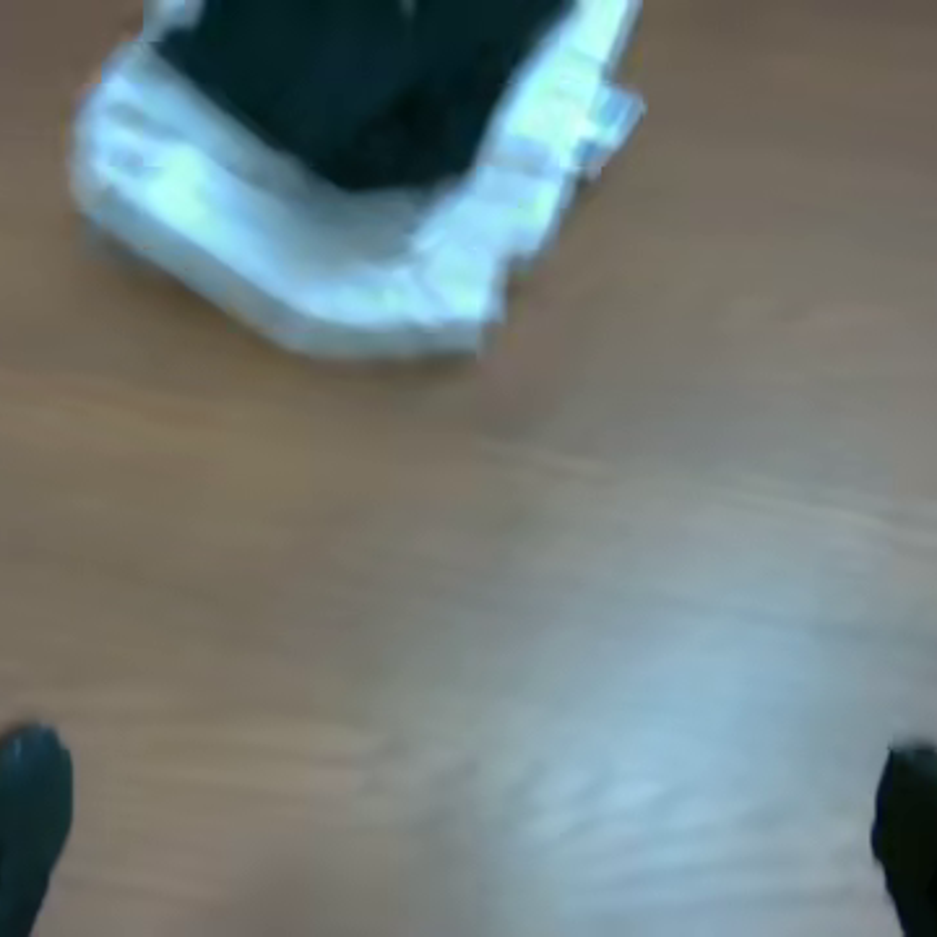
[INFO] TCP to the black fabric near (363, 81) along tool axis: 36.2 cm
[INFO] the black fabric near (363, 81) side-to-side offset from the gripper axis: 5.5 cm to the left
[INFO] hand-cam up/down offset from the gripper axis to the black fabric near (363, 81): 6.2 cm up
